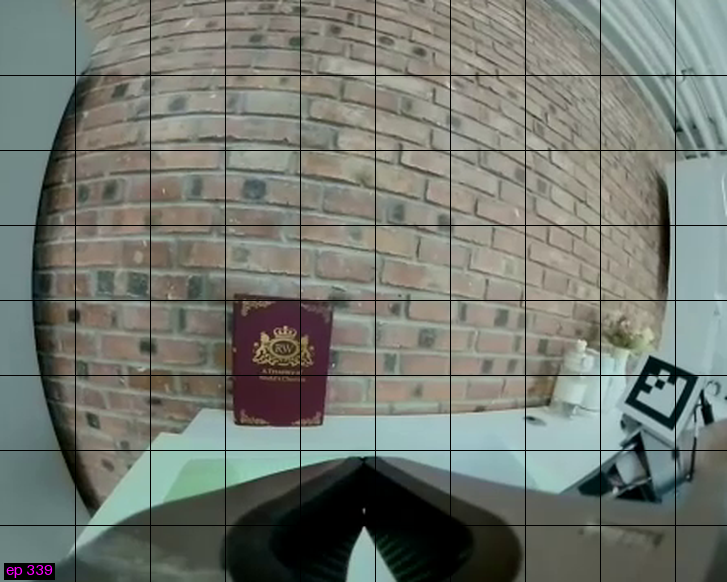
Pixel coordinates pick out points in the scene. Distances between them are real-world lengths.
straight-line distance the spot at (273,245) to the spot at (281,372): 21.4 cm
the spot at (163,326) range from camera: 35.9 cm
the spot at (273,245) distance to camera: 40.5 cm
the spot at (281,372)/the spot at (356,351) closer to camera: the spot at (281,372)
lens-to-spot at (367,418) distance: 43.7 cm
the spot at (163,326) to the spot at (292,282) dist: 24.9 cm
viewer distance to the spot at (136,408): 33.8 cm
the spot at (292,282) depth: 41.5 cm
